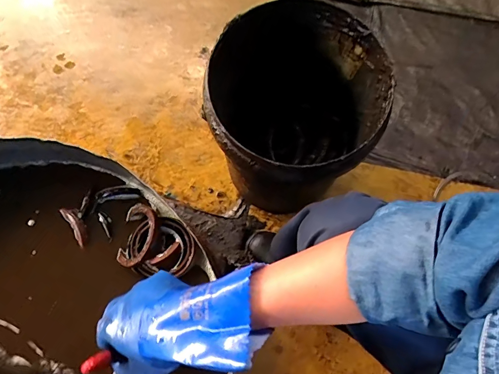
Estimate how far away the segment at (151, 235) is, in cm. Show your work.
Edges: (146, 205), (130, 267)
Real size ~ 8.9 cm
Size in the image = sqrt((146 - 130)**2 + (267 - 205)**2) = 64 px
Focal length ~ 380 px
Depth = focal length * real size / size in the image = 380 * 8.9 / 64 = 52.8 cm
